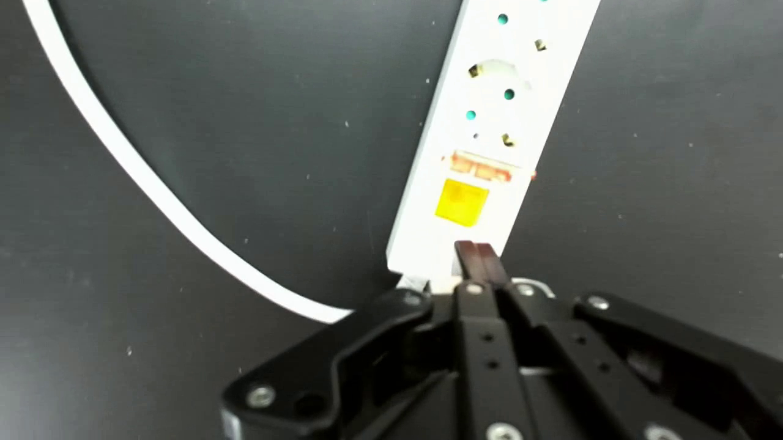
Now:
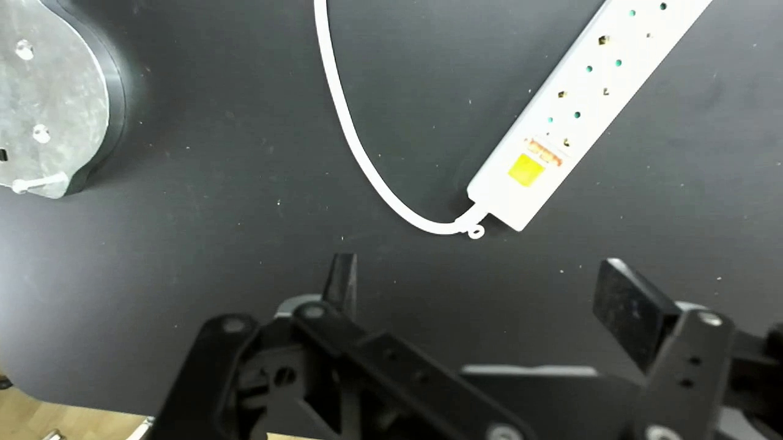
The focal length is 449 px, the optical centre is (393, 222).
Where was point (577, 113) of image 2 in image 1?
[509, 92]
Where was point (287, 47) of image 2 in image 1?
[48, 128]
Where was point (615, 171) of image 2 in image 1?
[590, 157]
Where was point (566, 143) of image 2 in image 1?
[508, 142]
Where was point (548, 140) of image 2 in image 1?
[479, 147]
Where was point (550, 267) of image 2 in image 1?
hidden
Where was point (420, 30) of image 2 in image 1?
[234, 41]
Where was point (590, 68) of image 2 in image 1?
[504, 18]
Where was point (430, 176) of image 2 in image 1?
[331, 247]
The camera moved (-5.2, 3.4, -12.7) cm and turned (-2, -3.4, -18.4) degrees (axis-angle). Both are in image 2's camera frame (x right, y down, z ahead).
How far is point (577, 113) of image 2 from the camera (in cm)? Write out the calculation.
Match in image 1: (509, 92)
Lens distortion: small
Without the rotation = (509, 92) rotated by (2, 3.4, 18.4) degrees = (578, 121)
Parallax in y = 121 − 113 = 8 px, too small to triangulate
Depth ≈ 32.7 cm
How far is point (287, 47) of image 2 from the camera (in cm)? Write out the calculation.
Match in image 1: (48, 128)
Lens distortion: small
Without the rotation = (48, 128) rotated by (2, 3.4, 18.4) degrees = (132, 18)
Parallax in x = 132 − 287 = -155 px
Pixels from centre = 132 − 393 = -261 px
Depth = (focal length × move right − pixels from centre × move ahead) ÷ parallax = (449 × (-5.2) − (-261) × (-12.7)) ÷ (-155) = (-2334.8 − 3314.7) ÷ (-155) = -5649.5 ÷ (-155) = 36.4 cm
